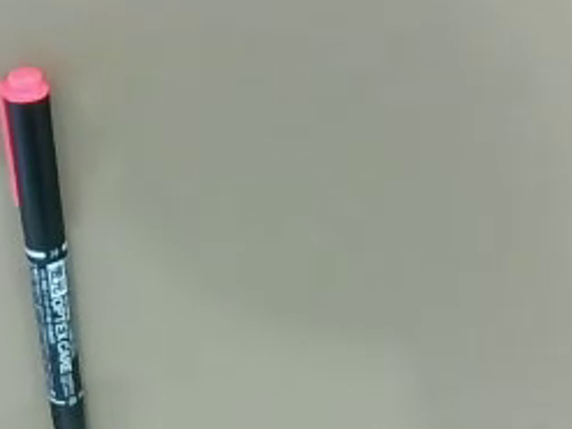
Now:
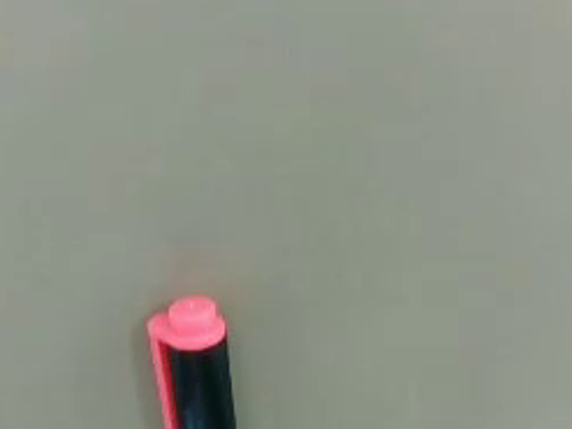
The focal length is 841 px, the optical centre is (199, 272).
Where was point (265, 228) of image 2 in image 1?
[80, 21]
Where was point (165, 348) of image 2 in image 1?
[7, 103]
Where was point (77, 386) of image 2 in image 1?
out of view
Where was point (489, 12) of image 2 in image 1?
out of view
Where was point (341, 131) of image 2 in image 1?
out of view
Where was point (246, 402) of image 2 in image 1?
[67, 149]
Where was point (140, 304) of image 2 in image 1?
out of view
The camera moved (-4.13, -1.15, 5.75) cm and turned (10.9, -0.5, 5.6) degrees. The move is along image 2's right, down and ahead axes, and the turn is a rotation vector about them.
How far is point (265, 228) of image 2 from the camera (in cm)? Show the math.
Same point in image 1: (80, 21)
Lens distortion: too large to triangulate
Depth ≈ 14.1 cm
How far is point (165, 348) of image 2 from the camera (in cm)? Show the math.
Same point in image 1: (7, 103)
Lens distortion: too large to triangulate
Depth ≈ 14.1 cm
